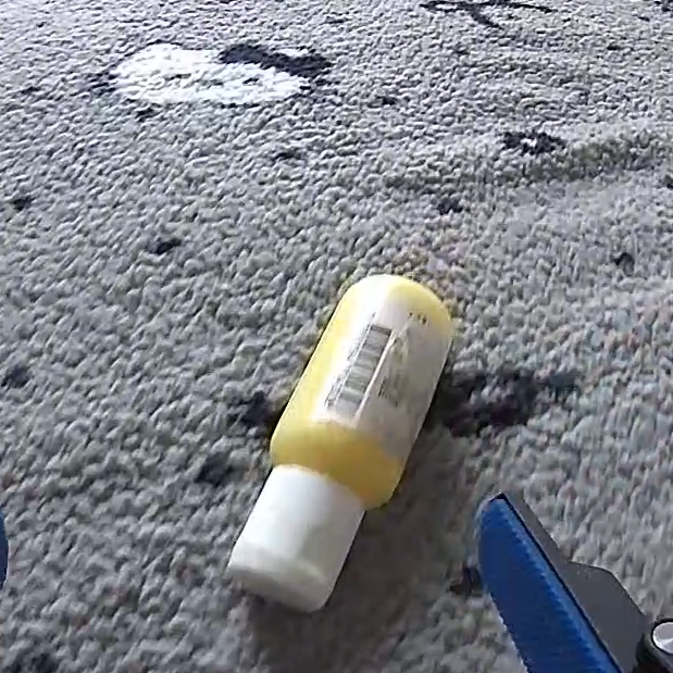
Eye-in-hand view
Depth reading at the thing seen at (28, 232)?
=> The depth is 22.6 cm.
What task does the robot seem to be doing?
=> Picking something up
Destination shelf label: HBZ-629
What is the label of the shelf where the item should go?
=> The destination shelf label is HBZ-629.
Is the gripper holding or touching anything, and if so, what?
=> The gripper isn't holding anything.
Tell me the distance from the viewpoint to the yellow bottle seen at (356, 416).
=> It's 14.3 cm away.
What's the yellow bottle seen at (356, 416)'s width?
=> Best guess: 3.0 cm.
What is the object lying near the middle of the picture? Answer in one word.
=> Bottle
